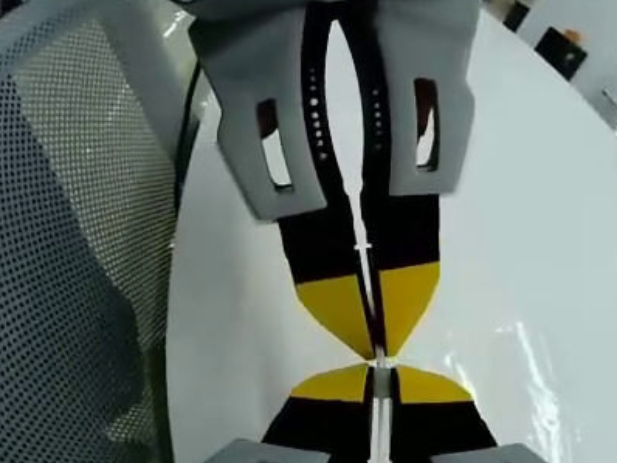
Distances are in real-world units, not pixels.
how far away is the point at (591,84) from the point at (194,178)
approx 276.2 centimetres

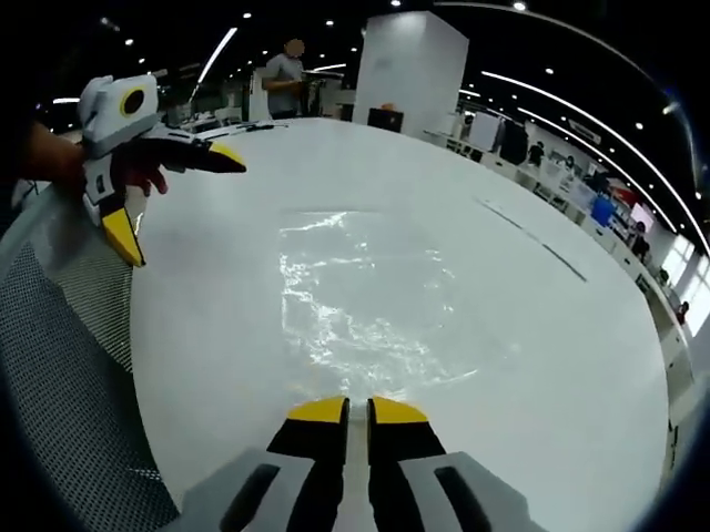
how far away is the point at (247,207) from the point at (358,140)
approx 65.5 centimetres

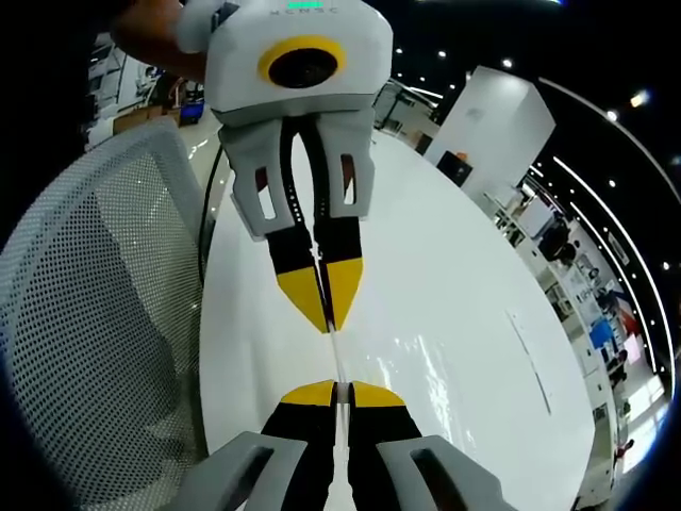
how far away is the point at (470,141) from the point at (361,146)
approx 282.7 centimetres

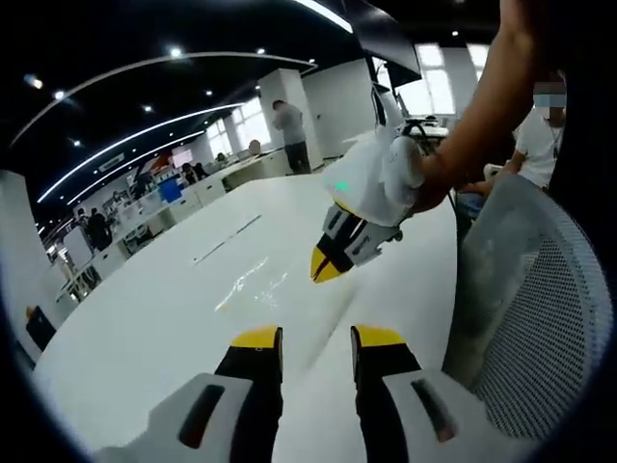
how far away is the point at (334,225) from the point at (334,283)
approx 12.1 centimetres

